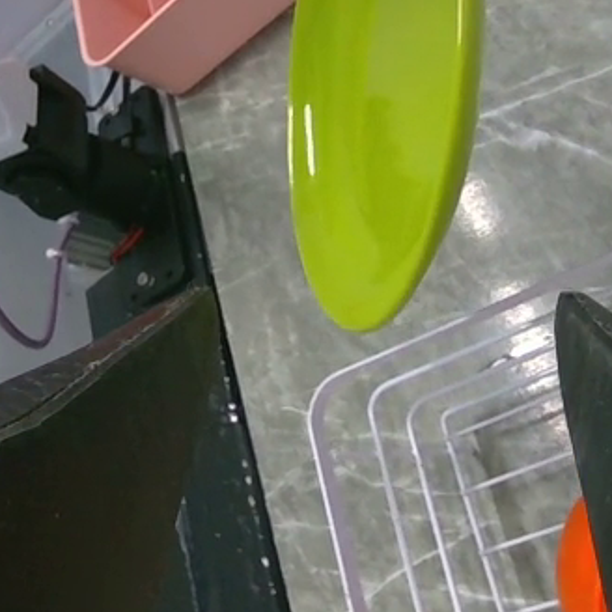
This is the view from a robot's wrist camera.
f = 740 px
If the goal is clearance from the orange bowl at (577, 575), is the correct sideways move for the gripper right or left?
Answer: left
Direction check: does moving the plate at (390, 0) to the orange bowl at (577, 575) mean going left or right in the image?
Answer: right
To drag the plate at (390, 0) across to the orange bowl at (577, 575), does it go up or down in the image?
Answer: down
